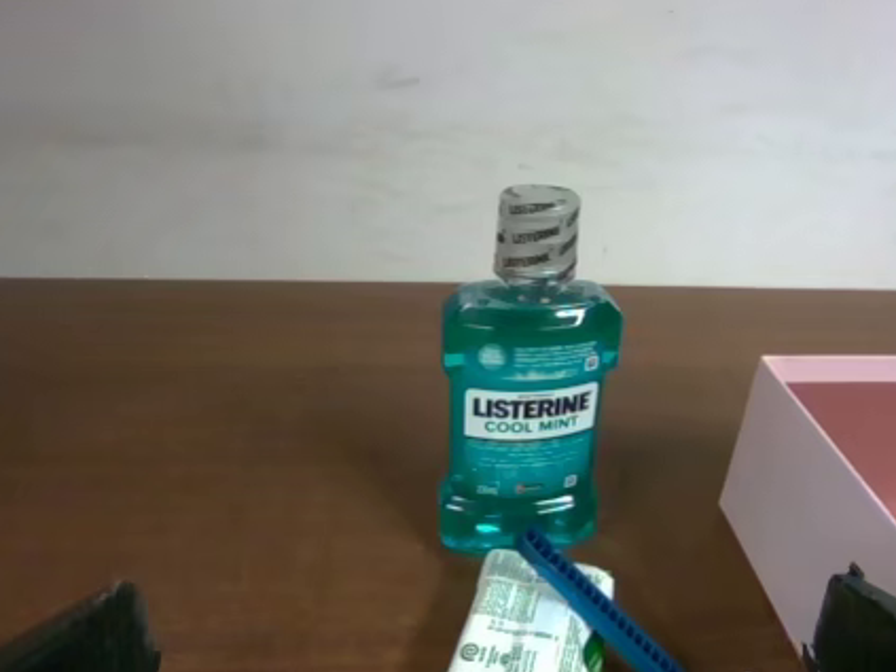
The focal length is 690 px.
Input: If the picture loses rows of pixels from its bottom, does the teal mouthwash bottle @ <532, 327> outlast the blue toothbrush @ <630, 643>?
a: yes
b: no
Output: a
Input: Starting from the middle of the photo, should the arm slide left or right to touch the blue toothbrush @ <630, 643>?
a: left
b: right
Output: b
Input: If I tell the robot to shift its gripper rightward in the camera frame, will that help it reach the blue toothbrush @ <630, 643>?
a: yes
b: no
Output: a
